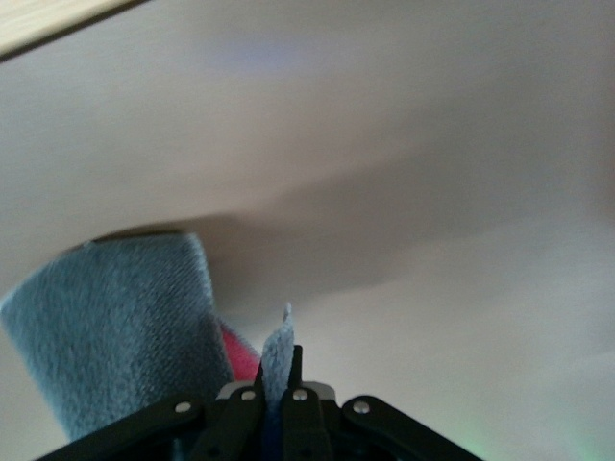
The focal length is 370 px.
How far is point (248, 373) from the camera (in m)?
0.180
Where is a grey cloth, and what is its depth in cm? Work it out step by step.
Position in the image: (113, 327)
Edge pixels: (23, 357), (212, 304)
Span in the image = sqrt((212 - 23)**2 + (357 - 304)**2) = 196 px
Physical span ~ 9.3 cm
Depth = focal length * physical span / span in the image = 370 * 9.3 / 196 = 17.6 cm
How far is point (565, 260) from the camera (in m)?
0.244
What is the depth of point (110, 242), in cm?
19.3
